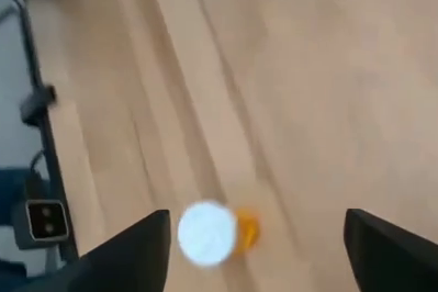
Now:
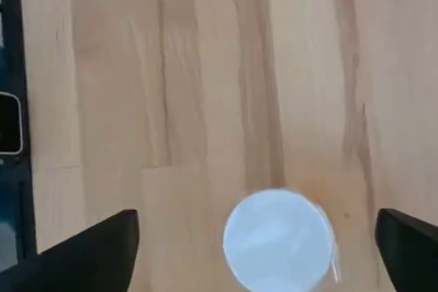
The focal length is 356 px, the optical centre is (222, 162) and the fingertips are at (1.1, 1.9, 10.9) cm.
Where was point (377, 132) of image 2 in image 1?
[274, 163]
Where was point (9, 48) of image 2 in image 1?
[52, 175]
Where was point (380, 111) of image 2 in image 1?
[273, 149]
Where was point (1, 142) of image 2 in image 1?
[55, 231]
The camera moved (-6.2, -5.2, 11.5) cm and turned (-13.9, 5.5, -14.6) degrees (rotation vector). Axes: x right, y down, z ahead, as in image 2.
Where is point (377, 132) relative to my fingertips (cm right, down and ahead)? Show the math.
Match in image 1: (274, 163)
Lens distortion: small
With the camera's turn undone = (274, 163) rotated by (13.9, -5.5, 14.6) degrees = (250, 85)
Parallax in x = 250 − 377 = -127 px
Pixels from centre = 250 − 222 = 28 px
Depth = (focal length × move right − pixels from centre × move ahead) / parallax = (356 × (-6.2) − 28 × 11.5) / (-127) = (-2207.2 − 322) / (-127) = -2529.2 / (-127) = 19.9 cm
Right of the camera = (x − centre x) × depth / focal length = (377 − 222) × 19.9 / 356 = 8.7 cm
Down from the camera = (y − centre y) × depth / focal length = (132 − 162) × 19.9 / 356 = -1.7 cm
From the fingertips = (right, down, depth) − fingertips = (8.7, -1.7, 19.9) − (1.1, 1.9, 10.9) = (7.6, -3.6, 9.0) cm
Between the fingers? no
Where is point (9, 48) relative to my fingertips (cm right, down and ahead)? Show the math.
Match in image 1: (52, 175)
Lens distortion: small
With the camera's turn undone = (52, 175) rotated by (13.9, -5.5, 14.6) degrees = (15, 34)
Parallax in y = 34 − 48 = -14 px
Pixels from centre = 34 − 162 = -128 px
Depth = (focal length × move down − pixels from centre × move ahead) / parallax = (356 × (-5.2) − (-128) × 11.5) / (-14) = (-1851.2 − (-1472)) / (-14) = -379.2 / (-14) = 27.1 cm
Right of the camera ≈ -16.4 cm
Down from the camera ≈ -8.7 cm
From the fingertips = (right, down, depth) − fingertips = (-16.4, -8.7, 27.1) − (1.1, 1.9, 10.9) = (-17.5, -10.6, 16.2) cm
Between the fingers? no
